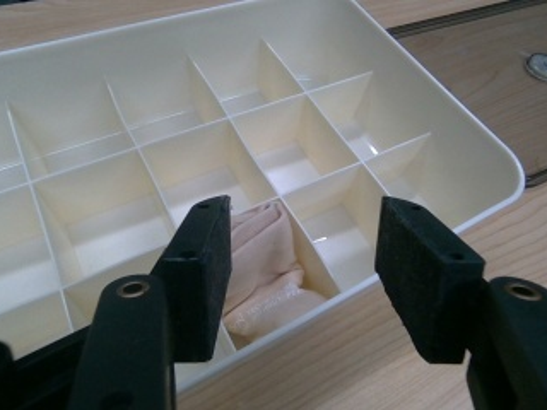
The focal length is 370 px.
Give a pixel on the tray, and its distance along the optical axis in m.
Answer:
(506, 171), 0.200 m

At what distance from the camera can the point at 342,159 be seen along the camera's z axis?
239 mm

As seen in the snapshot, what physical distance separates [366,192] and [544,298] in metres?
0.165

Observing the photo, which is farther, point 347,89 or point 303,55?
point 303,55

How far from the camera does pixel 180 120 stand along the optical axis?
0.932 feet

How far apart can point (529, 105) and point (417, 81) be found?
0.594ft

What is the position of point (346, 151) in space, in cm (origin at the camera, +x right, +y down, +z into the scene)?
(4.5, -3.4, 23.2)

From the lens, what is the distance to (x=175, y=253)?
0.075 m

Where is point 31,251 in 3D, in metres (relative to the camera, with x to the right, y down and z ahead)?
(-0.148, 0.029, 0.224)

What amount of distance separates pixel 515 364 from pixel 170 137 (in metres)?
0.200

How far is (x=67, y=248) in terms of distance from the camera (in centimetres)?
21.2

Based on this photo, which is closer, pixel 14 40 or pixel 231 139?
pixel 231 139

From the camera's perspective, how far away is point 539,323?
6.0 centimetres

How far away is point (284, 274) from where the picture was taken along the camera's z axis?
7.92 inches

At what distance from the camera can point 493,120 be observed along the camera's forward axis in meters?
0.327

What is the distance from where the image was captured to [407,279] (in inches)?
3.42

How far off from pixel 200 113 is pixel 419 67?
156mm
